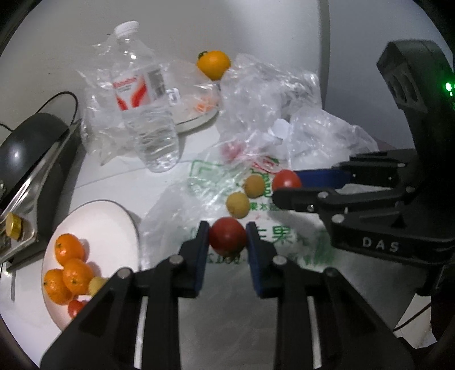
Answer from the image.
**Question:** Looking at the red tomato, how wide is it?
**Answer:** Around 2.5 centimeters.

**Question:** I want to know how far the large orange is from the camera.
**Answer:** Around 37.8 centimeters.

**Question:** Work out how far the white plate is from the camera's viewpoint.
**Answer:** Around 17.5 centimeters.

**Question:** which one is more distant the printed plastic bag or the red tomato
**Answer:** The printed plastic bag.

